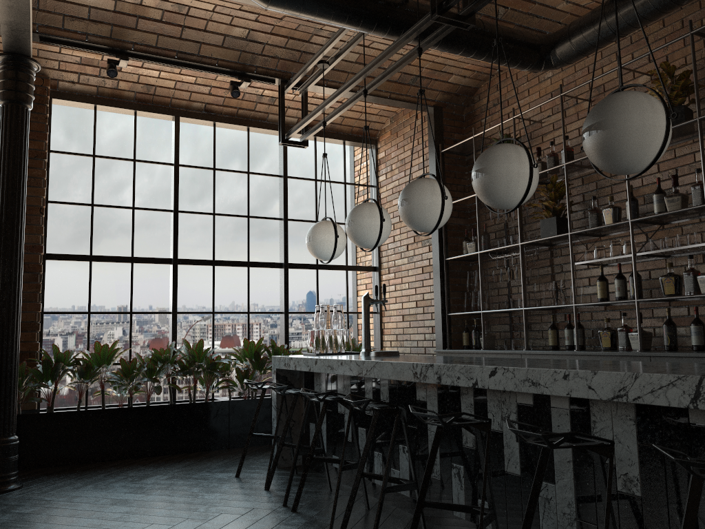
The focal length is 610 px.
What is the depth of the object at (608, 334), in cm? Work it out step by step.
Edges: (606, 317), (613, 350)
True span ≈ 25.9 cm
Span in the image = sqrt((613 - 606)^2 + (350 - 317)^2) = 34 px
Distance from the camera = focal length * true span / span in the image = 610 * 25.9 / 34 = 464.7 cm
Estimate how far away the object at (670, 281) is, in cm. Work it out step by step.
Edges: (668, 262), (673, 296)
True span ≈ 24.2 cm
Span in the image = sqrt((673 - 668)^2 + (296 - 262)^2) = 34 px
Distance from the camera = focal length * true span / span in the image = 610 * 24.2 / 34 = 434.2 cm
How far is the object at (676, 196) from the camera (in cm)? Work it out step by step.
Edges: (675, 170), (685, 208)
True span ≈ 27.3 cm
Span in the image = sqrt((685 - 675)^2 + (208 - 170)^2) = 39 px
Distance from the camera = focal length * true span / span in the image = 610 * 27.3 / 39 = 427.0 cm
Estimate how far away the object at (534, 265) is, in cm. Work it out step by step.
Edges: (535, 250), (535, 277)
True span ≈ 24.8 cm
Span in the image = 277 - 250 = 27 px
Distance from the camera = focal length * true span / span in the image = 610 * 24.8 / 27 = 560.3 cm
